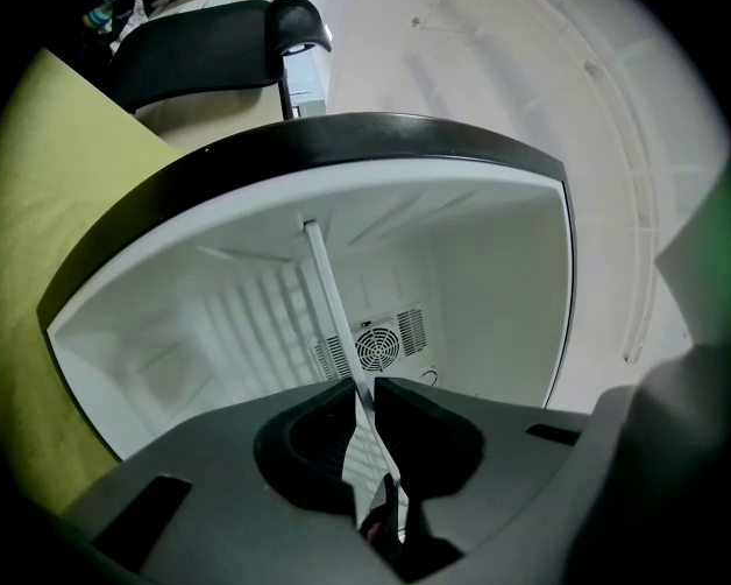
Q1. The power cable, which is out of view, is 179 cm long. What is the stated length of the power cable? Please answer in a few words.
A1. 179 cm

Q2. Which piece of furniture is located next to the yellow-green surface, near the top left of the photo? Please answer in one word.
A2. Chair

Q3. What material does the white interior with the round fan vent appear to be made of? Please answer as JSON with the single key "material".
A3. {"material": "plastic"}

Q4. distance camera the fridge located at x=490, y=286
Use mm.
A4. 198 mm.

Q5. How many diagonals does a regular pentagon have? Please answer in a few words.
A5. Five diagonals

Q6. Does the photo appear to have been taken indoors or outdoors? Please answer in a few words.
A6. Indoors, in a room

